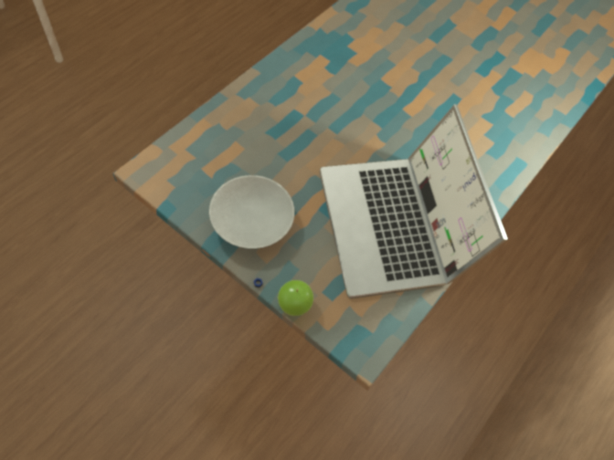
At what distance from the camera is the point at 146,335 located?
1.884m

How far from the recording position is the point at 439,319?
1996mm

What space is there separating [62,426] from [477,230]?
1.318m

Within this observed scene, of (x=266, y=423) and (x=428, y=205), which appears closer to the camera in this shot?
(x=428, y=205)

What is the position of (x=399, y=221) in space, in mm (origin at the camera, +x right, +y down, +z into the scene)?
(194, -18, 1247)

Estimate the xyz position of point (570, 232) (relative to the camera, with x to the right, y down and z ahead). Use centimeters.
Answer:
(99.2, 0.8, 221.3)

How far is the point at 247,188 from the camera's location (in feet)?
4.073

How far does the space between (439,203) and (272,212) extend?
1.122ft

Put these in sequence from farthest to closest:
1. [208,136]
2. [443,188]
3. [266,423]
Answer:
1. [266,423]
2. [208,136]
3. [443,188]

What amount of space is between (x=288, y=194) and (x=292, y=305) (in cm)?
24.3

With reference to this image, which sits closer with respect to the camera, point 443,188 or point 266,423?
point 443,188

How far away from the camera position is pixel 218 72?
242.3cm

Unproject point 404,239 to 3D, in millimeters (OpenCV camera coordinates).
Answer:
(201, 20, 1227)

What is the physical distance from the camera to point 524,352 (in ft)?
6.453

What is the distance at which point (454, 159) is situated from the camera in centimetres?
117.4

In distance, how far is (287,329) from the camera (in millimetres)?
1934

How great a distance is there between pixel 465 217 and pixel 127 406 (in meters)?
1.179

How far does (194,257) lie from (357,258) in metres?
0.956

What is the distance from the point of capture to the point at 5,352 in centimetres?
182.2

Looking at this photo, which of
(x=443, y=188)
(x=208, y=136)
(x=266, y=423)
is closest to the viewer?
(x=443, y=188)

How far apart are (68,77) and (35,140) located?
31.0 cm

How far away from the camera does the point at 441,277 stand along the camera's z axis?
119.5cm
